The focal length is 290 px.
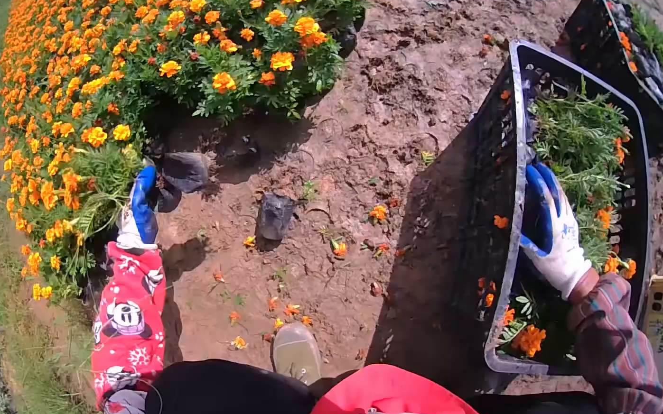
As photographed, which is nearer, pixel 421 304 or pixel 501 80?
pixel 501 80

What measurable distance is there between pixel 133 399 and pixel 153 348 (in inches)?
4.57

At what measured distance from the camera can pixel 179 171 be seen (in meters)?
0.369

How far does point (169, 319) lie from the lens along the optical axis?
0.578 m

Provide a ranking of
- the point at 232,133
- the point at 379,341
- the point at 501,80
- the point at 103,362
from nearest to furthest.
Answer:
1. the point at 103,362
2. the point at 501,80
3. the point at 379,341
4. the point at 232,133

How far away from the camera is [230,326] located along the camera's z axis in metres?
0.564

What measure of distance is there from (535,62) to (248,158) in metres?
0.625

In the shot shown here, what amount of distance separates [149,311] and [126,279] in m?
0.055

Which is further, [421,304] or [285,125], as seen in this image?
[285,125]

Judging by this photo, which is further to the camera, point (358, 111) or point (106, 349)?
point (358, 111)

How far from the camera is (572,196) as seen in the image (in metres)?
0.335

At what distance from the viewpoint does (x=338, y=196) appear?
0.598 m

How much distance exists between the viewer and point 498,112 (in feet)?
1.340

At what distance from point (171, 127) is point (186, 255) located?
318mm

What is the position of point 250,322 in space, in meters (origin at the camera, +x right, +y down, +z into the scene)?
(-0.167, 0.243, 0.562)

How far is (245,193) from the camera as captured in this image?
24.22 inches

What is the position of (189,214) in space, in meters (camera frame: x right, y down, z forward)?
(-0.328, 0.017, 0.617)

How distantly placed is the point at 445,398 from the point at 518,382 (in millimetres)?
361

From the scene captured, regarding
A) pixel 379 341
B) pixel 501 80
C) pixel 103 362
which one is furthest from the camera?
pixel 379 341

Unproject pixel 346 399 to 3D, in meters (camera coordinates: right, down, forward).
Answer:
(0.026, 0.261, 0.333)

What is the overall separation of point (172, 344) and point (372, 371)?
1.635 feet

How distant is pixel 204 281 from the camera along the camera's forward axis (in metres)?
0.587

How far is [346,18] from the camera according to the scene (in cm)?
51.3
